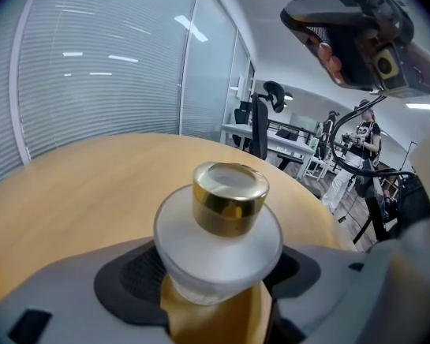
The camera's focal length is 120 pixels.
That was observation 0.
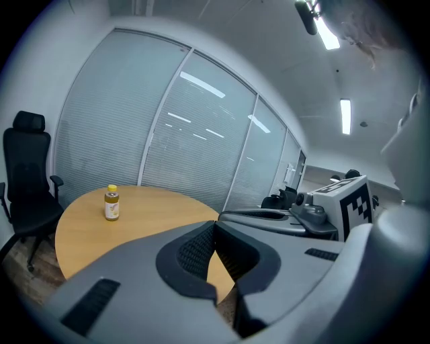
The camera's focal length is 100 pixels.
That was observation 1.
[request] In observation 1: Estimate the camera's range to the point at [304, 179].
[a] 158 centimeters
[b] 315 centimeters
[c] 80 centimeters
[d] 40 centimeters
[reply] b
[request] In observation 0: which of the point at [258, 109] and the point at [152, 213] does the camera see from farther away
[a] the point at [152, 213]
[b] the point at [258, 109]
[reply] b
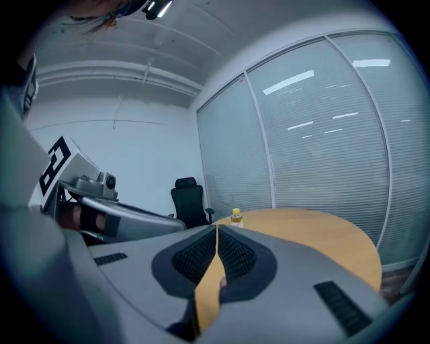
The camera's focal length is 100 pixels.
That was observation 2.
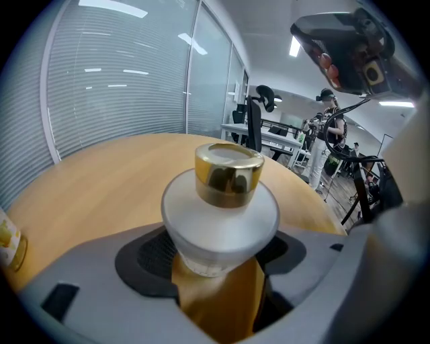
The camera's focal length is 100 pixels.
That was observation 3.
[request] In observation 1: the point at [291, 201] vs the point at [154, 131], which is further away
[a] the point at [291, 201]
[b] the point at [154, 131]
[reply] b
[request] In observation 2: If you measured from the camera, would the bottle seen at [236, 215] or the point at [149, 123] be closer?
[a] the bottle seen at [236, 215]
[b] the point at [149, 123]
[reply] a
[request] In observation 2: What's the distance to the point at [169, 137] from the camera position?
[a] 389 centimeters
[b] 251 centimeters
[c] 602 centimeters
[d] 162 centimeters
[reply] d
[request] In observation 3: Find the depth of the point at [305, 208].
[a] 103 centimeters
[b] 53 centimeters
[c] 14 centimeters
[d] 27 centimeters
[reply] c
